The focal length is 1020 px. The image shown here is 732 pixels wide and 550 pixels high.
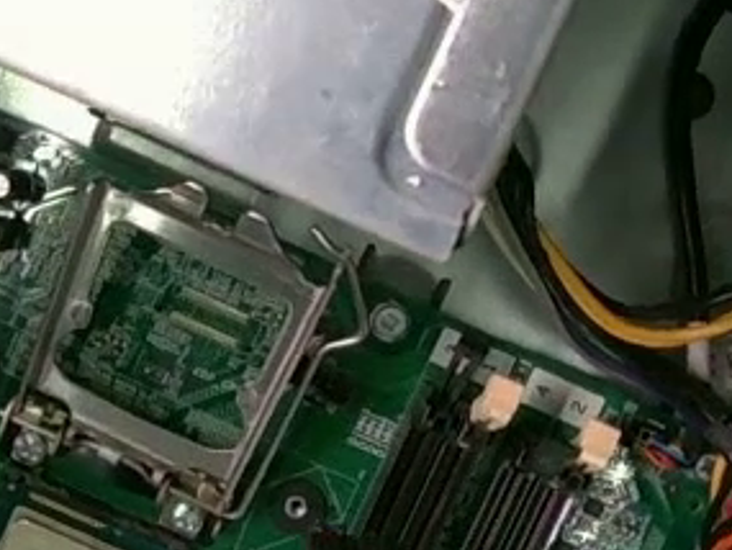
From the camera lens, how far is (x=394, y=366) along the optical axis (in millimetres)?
212

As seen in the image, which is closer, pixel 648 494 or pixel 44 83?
pixel 44 83

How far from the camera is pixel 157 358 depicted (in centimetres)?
21.0

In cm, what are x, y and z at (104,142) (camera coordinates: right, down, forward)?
(-5.5, -2.8, 21.1)

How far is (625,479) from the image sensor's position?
216mm

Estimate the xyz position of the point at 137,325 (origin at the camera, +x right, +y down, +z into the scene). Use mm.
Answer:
(-48, 10, 209)

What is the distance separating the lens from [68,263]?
0.678 ft

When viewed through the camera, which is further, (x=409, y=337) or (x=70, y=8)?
(x=409, y=337)

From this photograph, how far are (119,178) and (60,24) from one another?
144 mm

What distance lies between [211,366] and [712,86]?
4.83 inches

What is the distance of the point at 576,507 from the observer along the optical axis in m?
0.21

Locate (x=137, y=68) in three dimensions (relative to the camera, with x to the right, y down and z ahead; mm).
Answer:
(-15, -14, 68)

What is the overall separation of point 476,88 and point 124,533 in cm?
16.6

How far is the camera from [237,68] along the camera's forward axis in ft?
0.22

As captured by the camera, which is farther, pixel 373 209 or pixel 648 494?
pixel 648 494

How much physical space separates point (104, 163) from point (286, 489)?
0.256 ft

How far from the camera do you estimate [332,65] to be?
0.07 metres

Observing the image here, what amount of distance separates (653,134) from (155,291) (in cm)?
11.2

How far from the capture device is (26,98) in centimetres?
21.2

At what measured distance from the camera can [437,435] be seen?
210 mm

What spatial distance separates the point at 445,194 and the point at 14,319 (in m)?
0.16
